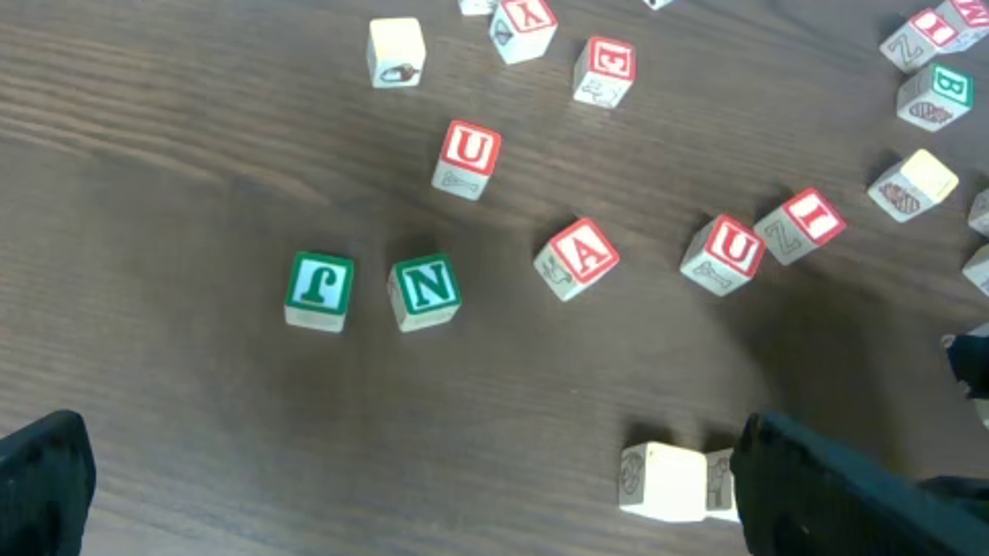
If the end effector travels 11 inches straight along where it's pointed, does it stop short of the green-faced cube near (317, 295)? Write 1 for yes and 0 for no.
=> 0
Which direction, left or right, aligns the end effector with the green-faced cube near (317, 295)?
=> Left
